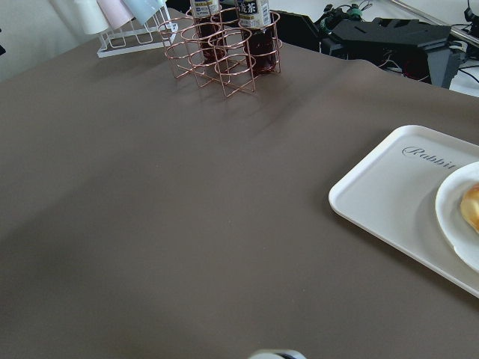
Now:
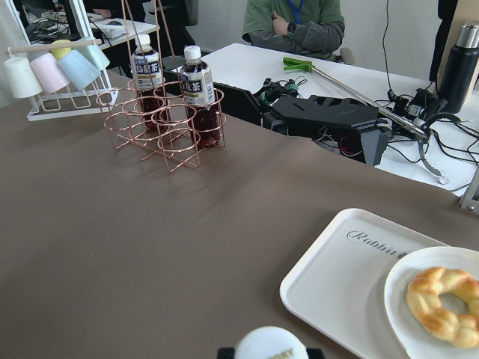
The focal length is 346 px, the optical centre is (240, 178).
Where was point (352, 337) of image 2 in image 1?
[398, 238]
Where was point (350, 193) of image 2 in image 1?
[410, 112]
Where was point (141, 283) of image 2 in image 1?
[200, 189]
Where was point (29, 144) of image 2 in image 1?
[100, 77]
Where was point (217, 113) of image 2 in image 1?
[273, 38]
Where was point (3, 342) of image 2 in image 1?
[87, 231]
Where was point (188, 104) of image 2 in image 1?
[243, 27]
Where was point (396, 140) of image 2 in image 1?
[471, 66]
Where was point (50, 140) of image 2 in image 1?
[118, 73]
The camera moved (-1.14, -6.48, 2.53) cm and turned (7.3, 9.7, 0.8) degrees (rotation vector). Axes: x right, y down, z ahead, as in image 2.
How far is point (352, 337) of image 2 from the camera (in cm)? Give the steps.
Same point in image 1: (398, 238)
Lens distortion: small
Corrected for the turn = (398, 238) rotated by (-7.3, -9.7, -0.8) degrees = (336, 278)
Shift in y = 278 − 337 = -59 px
Pixels from centre = 278 − 178 = 100 px
Depth = (focal length × move down − pixels from centre × move ahead) ÷ shift = (346 × (-6.48) − 100 × 2.53) ÷ (-59) = (-2242.08 − 253) ÷ (-59) = -2495.08 ÷ (-59) = 42.3 cm
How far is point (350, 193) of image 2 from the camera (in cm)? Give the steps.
Same point in image 1: (410, 112)
Lens distortion: small
Corrected for the turn = (410, 112) rotated by (-7.3, -9.7, -0.8) degrees = (340, 158)
Shift in y = 158 − 193 = -35 px
Pixels from centre = 158 − 178 = -20 px
Depth = (focal length × move down − pixels from centre × move ahead) ÷ shift = (346 × (-6.48) − (-20) × 2.53) ÷ (-35) = (-2242.08 − (-50.6)) ÷ (-35) = -2191.48 ÷ (-35) = 62.6 cm
